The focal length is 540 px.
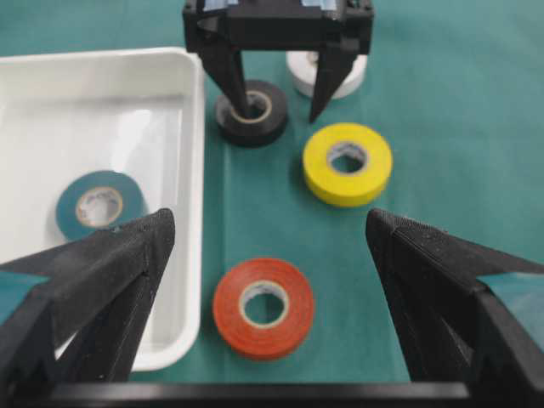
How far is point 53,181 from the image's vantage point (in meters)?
0.480

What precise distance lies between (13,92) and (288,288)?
0.333 meters

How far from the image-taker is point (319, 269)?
433 millimetres

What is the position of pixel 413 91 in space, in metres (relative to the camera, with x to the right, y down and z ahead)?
(0.140, -0.105, 0.524)

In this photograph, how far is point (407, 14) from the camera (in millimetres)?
577

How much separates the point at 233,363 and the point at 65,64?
12.40 inches

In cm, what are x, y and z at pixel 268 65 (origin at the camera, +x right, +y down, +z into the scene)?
(-0.1, -13.6, 54.7)

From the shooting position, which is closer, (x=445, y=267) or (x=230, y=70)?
(x=445, y=267)

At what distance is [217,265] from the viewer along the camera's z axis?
17.22 inches

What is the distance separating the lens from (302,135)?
502 mm

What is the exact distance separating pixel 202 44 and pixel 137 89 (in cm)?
15.8

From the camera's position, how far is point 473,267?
10.8cm

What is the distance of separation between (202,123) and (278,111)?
0.074 meters

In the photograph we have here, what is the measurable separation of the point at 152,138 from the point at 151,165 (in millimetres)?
30

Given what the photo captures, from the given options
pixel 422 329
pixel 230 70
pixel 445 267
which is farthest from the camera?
pixel 230 70

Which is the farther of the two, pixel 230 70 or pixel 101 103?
pixel 101 103

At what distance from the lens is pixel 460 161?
1.579 ft

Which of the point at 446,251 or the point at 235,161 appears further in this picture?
the point at 235,161

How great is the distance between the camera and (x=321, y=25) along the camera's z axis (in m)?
0.363

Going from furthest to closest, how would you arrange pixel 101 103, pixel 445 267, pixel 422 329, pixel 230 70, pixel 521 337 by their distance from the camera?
pixel 101 103 > pixel 230 70 > pixel 422 329 > pixel 445 267 > pixel 521 337

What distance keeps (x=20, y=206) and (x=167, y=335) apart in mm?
179

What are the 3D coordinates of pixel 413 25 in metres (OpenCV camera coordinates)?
(0.152, -0.184, 0.569)

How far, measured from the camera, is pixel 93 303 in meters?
0.108
